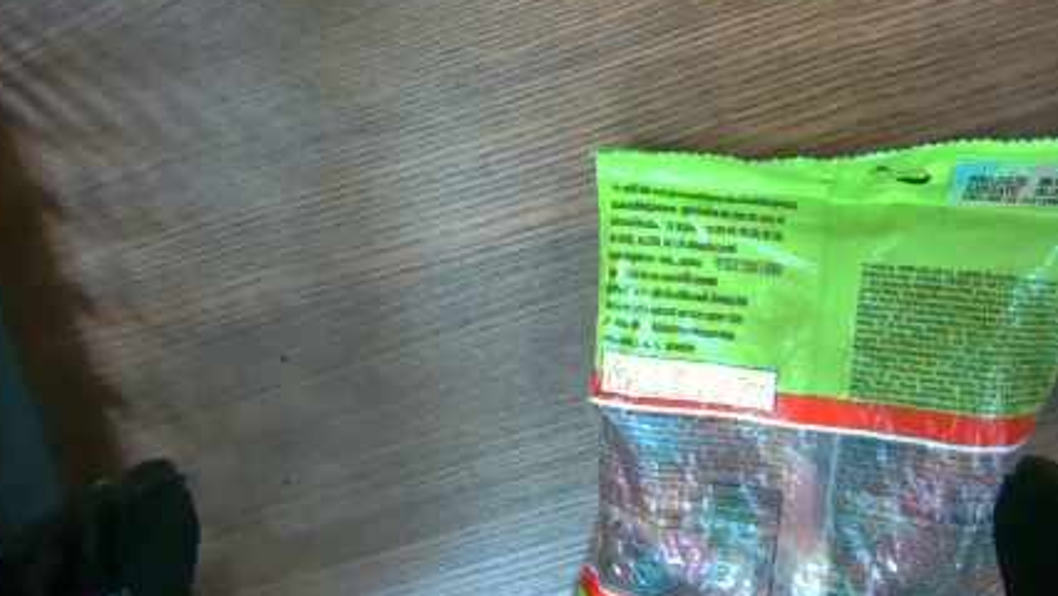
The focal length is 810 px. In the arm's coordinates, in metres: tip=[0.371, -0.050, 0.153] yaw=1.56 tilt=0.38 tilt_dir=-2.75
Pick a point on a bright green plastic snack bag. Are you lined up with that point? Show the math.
Bright green plastic snack bag: pixel (843, 294)
Spot straight below the gripper: (671, 289)
Error right in the image ~ 0.047 m
Error up in the image ~ 0.001 m
Image right, in the arm's axes = (cos(yaw), sin(yaw)) = (cos(1.56), sin(1.56)) = (0.011, 1.000)
Image up, in the arm's axes = (-sin(yaw), cos(yaw)) = (-1.000, 0.011)
Move = error right * image right + error up * image up = 0.047 * (0.011, 1.000) + 0.001 * (-1.000, 0.011) = (0.000, 0.047) m
Goal = tip + move = (0.371, -0.050) + (0.000, 0.047) = (0.371, -0.003) m
Length of the move = sqrt(0.000**2 + 0.047**2) = 0.047 m
Lined up (within 0.02 m)? 0.047 >= 0.02, so no
